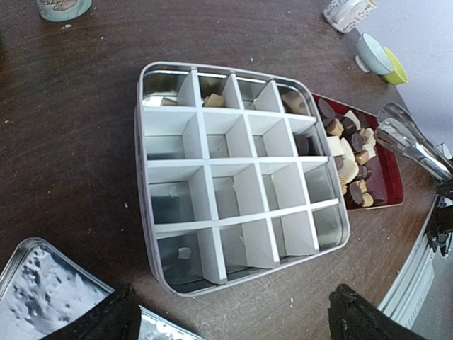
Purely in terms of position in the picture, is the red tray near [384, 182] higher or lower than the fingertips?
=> The red tray near [384, 182] is higher in the picture.
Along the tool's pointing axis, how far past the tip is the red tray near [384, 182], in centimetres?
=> Approximately 26.9 cm.
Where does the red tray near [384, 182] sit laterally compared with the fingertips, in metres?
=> It's 0.266 m right.
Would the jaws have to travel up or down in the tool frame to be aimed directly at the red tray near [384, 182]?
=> Move the gripper down.
